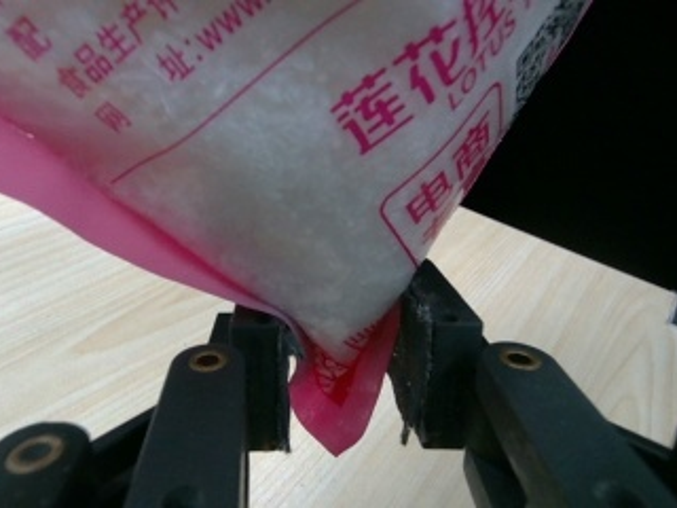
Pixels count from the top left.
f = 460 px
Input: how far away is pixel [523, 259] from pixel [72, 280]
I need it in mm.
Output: approximately 262 millimetres
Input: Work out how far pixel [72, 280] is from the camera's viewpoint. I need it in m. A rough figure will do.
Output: approximately 0.22 metres
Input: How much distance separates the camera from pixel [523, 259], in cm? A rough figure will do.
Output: approximately 30 centimetres
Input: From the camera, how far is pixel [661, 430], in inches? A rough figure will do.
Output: approximately 8 inches
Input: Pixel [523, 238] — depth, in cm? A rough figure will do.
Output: approximately 32 centimetres
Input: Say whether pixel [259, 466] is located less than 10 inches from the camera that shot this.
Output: yep
